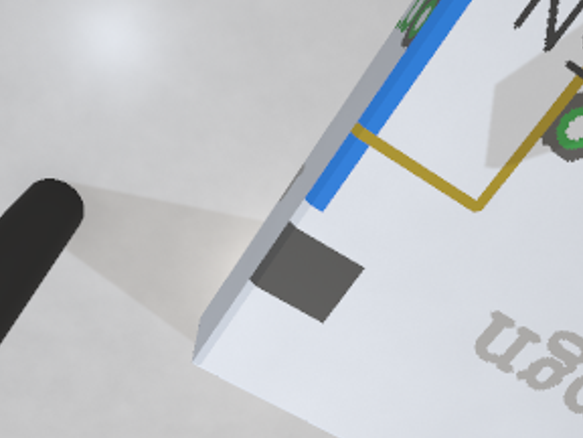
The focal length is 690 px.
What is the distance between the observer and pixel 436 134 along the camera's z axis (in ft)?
0.56

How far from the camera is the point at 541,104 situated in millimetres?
168

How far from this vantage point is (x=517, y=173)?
0.17 metres

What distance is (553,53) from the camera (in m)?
0.16
